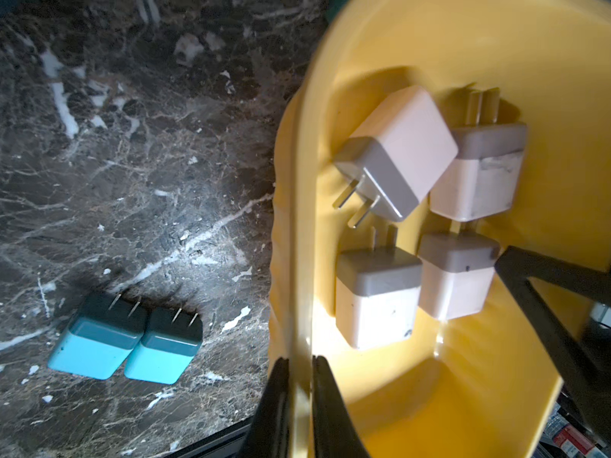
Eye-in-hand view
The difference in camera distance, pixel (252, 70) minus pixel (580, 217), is 1.5 inches.
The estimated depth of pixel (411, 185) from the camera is 4.2 inches.
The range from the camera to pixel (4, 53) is 4.6 inches.
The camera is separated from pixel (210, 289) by 8.2 inches.
